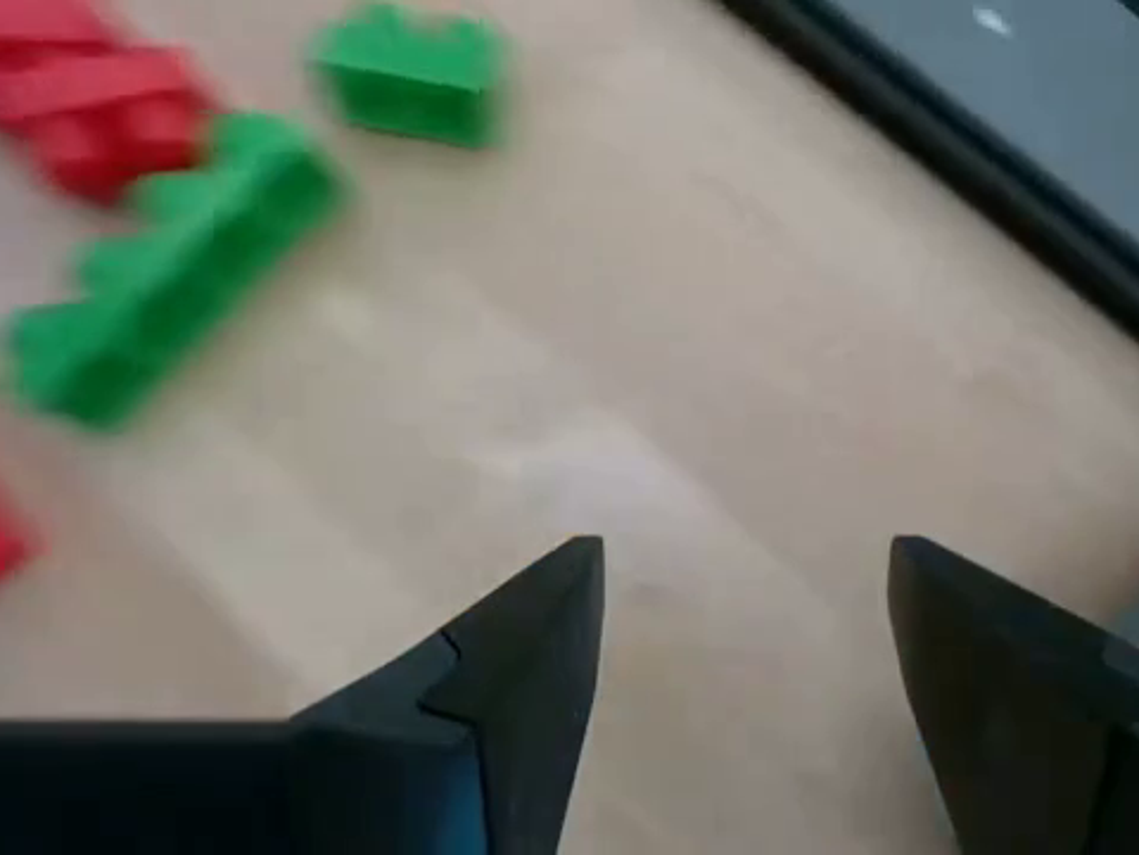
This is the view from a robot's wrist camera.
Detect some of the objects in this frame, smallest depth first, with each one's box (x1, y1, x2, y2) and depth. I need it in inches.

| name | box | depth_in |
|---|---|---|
| green toy block | [7, 114, 344, 430] | 9.8 |
| green toy block | [311, 5, 501, 147] | 10.6 |

